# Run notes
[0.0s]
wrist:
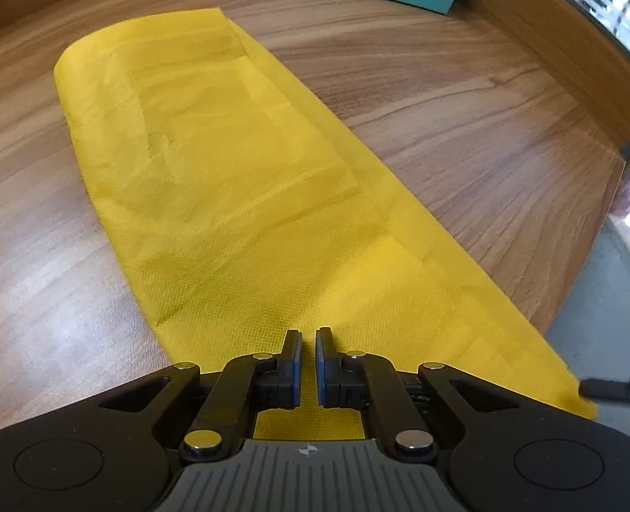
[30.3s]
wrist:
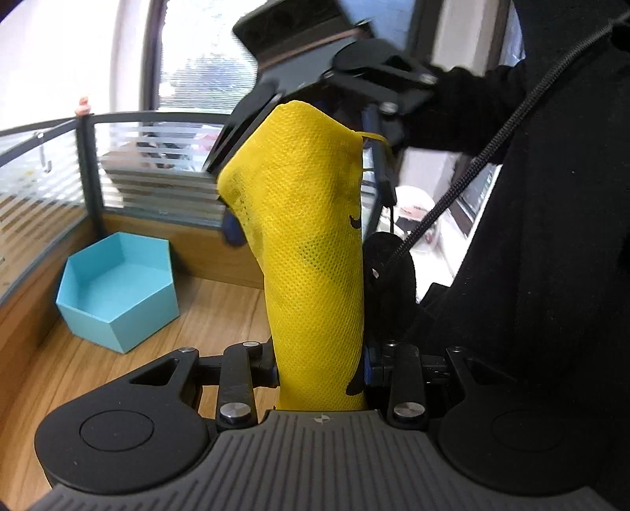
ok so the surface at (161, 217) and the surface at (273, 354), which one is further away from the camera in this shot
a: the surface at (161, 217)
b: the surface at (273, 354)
a
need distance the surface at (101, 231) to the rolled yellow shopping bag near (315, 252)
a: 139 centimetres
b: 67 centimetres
b
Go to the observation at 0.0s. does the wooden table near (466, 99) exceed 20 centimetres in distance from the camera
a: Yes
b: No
a
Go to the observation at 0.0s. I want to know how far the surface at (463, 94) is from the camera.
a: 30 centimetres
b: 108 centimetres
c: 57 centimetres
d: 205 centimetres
a
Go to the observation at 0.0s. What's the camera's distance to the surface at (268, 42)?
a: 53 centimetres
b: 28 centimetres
b
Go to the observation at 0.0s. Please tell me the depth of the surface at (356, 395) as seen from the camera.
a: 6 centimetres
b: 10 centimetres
b
